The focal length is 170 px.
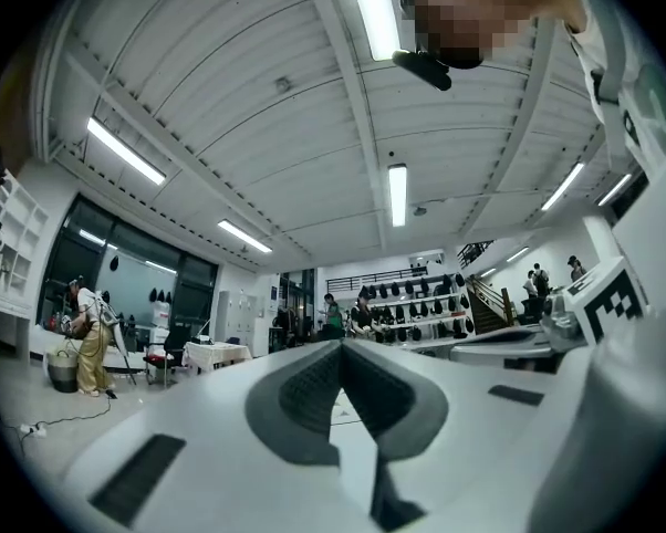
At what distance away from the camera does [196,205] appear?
2.28 m

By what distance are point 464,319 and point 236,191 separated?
428.4 centimetres

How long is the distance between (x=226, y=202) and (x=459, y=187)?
349.7cm

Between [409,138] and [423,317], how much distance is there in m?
2.87

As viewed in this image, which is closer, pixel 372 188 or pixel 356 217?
pixel 372 188

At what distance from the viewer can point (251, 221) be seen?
98.98 inches

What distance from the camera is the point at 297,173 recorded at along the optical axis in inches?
75.65

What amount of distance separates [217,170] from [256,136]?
776 millimetres

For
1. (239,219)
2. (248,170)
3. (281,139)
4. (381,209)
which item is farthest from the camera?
(239,219)

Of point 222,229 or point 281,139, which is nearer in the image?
point 281,139

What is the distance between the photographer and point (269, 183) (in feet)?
6.72

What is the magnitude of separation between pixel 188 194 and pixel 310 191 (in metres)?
1.96

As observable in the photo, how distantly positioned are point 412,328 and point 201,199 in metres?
4.28

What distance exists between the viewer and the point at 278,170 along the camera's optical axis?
187.3 cm

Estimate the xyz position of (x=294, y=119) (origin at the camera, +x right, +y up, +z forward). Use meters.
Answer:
(-0.383, 1.425, 1.287)

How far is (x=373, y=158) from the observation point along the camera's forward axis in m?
1.55

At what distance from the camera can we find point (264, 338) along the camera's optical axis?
4.20 m

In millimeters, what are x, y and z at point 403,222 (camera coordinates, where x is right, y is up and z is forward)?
(1095, 681, 2435)

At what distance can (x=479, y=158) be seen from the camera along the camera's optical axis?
1.52 meters

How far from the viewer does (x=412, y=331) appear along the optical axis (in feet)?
9.34

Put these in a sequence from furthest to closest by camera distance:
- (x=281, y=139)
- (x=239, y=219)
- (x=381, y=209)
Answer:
(x=239, y=219) > (x=381, y=209) > (x=281, y=139)

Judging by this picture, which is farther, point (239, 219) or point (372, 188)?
point (239, 219)

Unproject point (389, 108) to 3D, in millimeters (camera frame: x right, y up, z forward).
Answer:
(529, 1488, 1160)
